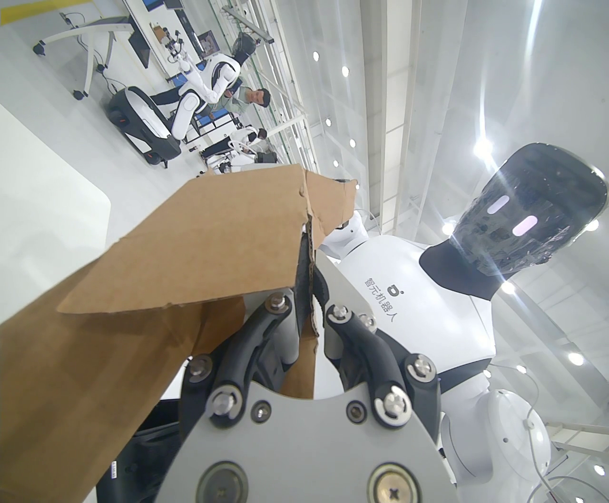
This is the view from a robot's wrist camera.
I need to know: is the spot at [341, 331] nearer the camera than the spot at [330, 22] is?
Yep.
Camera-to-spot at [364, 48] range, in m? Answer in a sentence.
The spot at [364, 48] has a depth from the camera of 4.4 meters.
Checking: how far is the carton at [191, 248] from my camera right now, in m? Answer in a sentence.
The carton at [191, 248] sits 0.1 meters from the camera.
